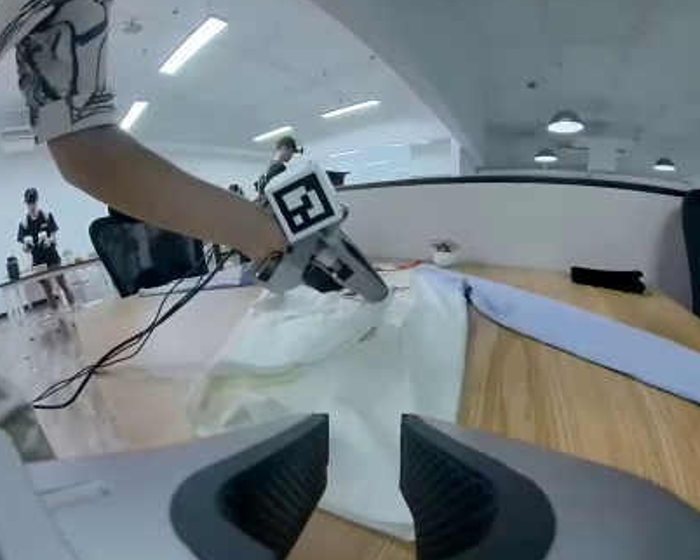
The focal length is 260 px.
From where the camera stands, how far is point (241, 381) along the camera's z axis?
24.2 cm

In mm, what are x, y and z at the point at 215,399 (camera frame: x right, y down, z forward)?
(-125, 108, 217)

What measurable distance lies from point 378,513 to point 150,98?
21.044 feet

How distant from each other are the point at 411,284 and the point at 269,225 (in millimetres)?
341

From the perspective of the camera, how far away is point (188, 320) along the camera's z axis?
1.366ft

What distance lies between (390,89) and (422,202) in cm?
524.6

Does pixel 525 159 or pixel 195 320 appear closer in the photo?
pixel 195 320

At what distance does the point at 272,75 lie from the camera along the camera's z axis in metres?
4.029

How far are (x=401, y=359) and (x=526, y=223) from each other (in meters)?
0.611

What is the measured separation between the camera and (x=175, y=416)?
0.193m

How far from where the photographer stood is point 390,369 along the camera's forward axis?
0.249 meters

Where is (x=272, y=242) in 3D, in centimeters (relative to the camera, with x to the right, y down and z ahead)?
(-8.6, -4.2, 28.8)

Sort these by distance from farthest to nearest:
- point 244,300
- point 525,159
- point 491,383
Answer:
point 525,159 → point 244,300 → point 491,383

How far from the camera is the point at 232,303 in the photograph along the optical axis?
494mm

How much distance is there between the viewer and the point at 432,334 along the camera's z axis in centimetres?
31.0

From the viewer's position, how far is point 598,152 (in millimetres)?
4094

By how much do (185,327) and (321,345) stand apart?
0.249 m

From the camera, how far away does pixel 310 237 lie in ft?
0.916

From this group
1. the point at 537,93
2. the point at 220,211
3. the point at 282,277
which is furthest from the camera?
the point at 537,93

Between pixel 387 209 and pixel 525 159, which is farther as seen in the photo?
pixel 525 159

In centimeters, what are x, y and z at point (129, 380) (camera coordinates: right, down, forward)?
(-25.2, 11.1, 24.1)

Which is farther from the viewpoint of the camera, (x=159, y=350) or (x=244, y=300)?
(x=244, y=300)

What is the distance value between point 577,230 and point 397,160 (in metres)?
5.313
